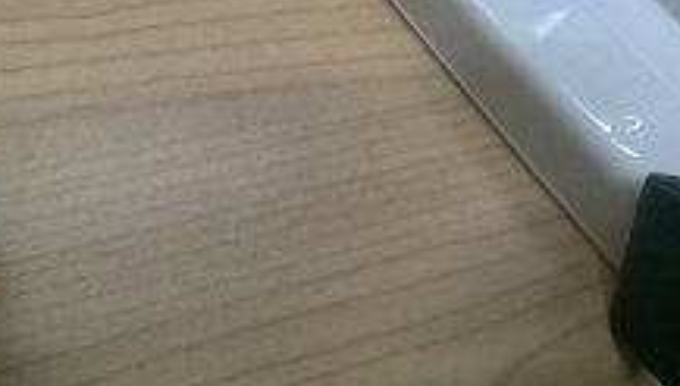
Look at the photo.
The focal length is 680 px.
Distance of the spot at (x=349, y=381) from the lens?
9.8 cm
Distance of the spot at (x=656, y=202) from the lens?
8.5 cm
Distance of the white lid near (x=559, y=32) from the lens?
11.6 cm
